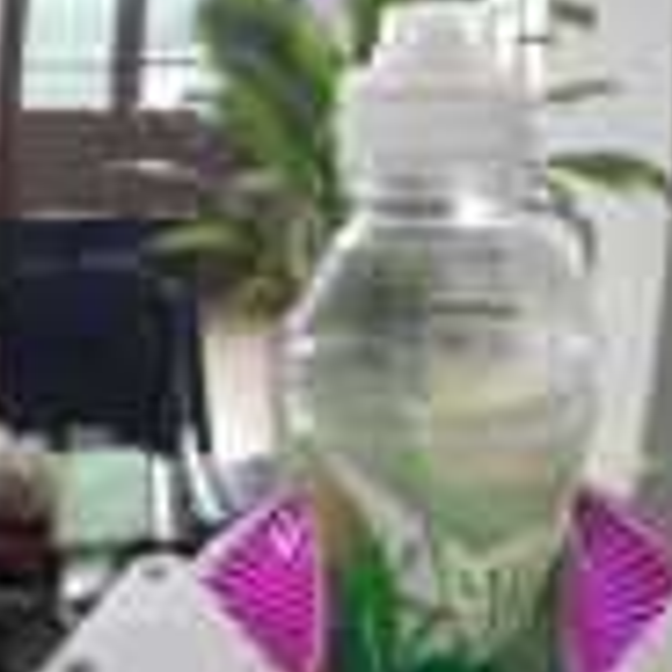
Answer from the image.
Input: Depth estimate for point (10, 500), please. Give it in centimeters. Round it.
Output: Along the camera's viewing axis, point (10, 500) is 50cm out.
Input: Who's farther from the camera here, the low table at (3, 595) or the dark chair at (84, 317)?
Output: Of the low table at (3, 595) and the dark chair at (84, 317), the one farther from the camera is the dark chair.
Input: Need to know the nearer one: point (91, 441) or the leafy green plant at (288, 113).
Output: Of point (91, 441) and the leafy green plant at (288, 113), the lower depth value goes to the leafy green plant at (288, 113).
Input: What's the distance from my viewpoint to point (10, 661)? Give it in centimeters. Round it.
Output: Point (10, 661) sits 37cm from the camera.
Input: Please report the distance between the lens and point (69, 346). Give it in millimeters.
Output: Point (69, 346) has a depth from the camera of 950mm.
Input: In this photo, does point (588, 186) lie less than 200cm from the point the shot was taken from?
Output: yes
